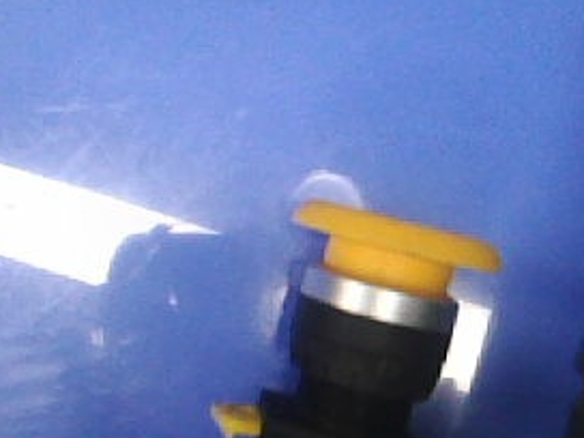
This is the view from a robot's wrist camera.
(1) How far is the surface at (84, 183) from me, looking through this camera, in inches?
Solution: The depth is 8.4 inches.
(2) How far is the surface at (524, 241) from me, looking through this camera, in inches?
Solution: The depth is 8.6 inches.
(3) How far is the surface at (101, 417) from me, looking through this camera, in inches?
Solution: The depth is 8.3 inches.
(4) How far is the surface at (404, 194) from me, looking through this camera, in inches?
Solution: The depth is 8.6 inches.
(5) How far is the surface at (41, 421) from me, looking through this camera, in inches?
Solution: The depth is 8.3 inches.
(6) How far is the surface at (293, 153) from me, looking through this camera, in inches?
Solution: The depth is 8.6 inches.
